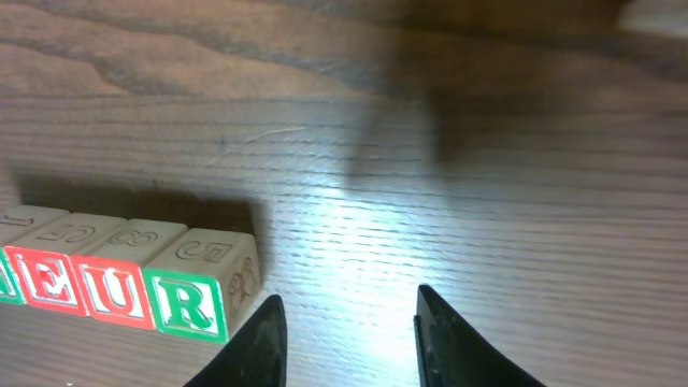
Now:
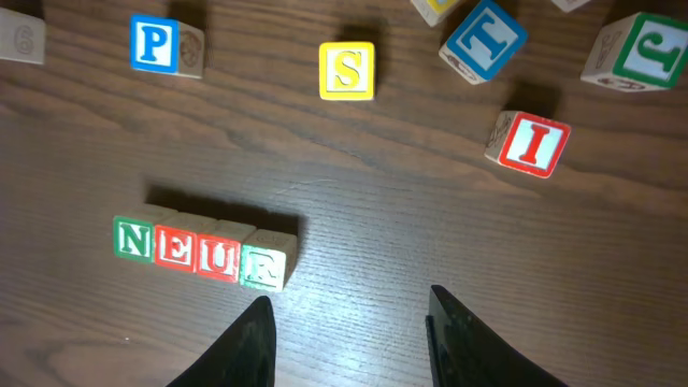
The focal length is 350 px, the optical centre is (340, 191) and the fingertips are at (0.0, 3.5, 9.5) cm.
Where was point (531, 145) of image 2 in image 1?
out of view
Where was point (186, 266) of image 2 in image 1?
[73, 306]
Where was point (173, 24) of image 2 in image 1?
out of view
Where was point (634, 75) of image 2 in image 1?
out of view
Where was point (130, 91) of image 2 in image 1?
out of view
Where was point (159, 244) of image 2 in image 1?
[23, 276]
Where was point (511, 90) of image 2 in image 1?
out of view
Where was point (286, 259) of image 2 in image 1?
[223, 286]
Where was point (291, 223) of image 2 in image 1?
[241, 213]
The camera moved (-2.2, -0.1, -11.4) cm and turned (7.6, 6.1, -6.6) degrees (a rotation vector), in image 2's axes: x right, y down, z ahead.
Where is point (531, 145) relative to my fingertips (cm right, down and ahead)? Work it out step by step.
In image 1: out of view, so can't triangulate
Depth: about 18.6 cm
Right of the camera = (x - centre x) * depth / focal length = (531 - 340) * 18.6 / 350 = 10.2 cm
Down from the camera = (y - centre y) * depth / focal length = (145 - 191) * 18.6 / 350 = -2.4 cm
From the fingertips = (right, down, depth) - fingertips = (10.2, -2.4, 18.6) - (0.0, 3.5, 9.5) = (10.2, -5.9, 9.1) cm
Is that point where the fingertips would close? no
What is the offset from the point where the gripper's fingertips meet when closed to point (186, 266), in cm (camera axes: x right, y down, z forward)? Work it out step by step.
In image 1: (73, 306)
Lens distortion: small
Without the rotation = (73, 306) rotated by (-7.6, -6.1, 6.6) degrees = (-25, 335)
Shift in x = -25 - 186 = -211 px
Pixels from centre = -25 - 340 = -365 px
Depth = (focal length * move right - pixels from centre * move ahead) / shift = (350 * (-2.2) - (-365) * (-11.4)) / (-211) = (-770 - 4161) / (-211) = -4931 / (-211) = 23.4 cm
Right of the camera = (x - centre x) * depth / focal length = (186 - 340) * 23.4 / 350 = -10.3 cm
Down from the camera = (y - centre y) * depth / focal length = (266 - 191) * 23.4 / 350 = 5.0 cm
From the fingertips = (right, down, depth) - fingertips = (-10.3, 5.0, 23.4) - (0.0, 3.5, 9.5) = (-10.3, 1.5, 13.9) cm
Is that point where the fingertips would close? no
